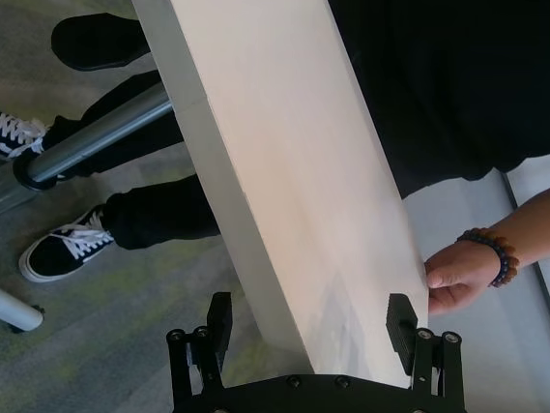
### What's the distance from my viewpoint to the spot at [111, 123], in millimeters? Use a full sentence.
The spot at [111, 123] has a depth from the camera of 386 millimeters.

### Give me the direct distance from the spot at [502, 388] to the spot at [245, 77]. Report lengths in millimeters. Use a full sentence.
The actual distance between the spot at [502, 388] and the spot at [245, 77] is close to 1587 millimeters.

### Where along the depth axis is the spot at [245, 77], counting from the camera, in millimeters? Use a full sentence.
The spot at [245, 77] sits 173 millimeters from the camera.

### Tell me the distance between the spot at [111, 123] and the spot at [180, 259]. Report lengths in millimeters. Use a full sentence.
The segment joining the spot at [111, 123] and the spot at [180, 259] has a length of 922 millimeters.

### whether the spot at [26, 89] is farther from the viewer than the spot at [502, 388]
no

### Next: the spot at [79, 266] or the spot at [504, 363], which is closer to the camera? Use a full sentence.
In this photo, of the spot at [79, 266] and the spot at [504, 363], the one closer to the camera is the spot at [79, 266].

